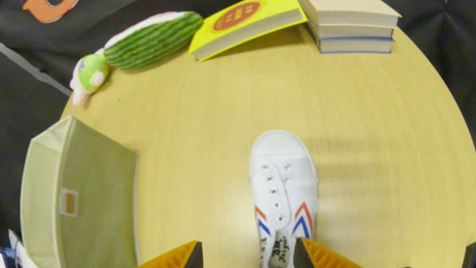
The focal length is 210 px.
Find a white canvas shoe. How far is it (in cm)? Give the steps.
Position in the image: (281, 196)
Edge pixels: (255, 218), (316, 212)
Apparent size = √((316 − 255)² + (218 − 212)²) = 61 px
Physical size ≈ 7.1 cm
Depth = focal length × physical size ÷ apparent size = 210 × 7.1 ÷ 61 = 24.4 cm
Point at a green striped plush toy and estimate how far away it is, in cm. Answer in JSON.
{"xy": [144, 41], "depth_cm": 37.7}
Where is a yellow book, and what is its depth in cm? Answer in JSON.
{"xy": [246, 19], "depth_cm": 34.2}
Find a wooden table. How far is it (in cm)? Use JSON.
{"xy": [387, 138], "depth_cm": 27.3}
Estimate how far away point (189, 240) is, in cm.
29.2
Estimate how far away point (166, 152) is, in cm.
36.3
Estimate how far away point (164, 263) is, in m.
0.106
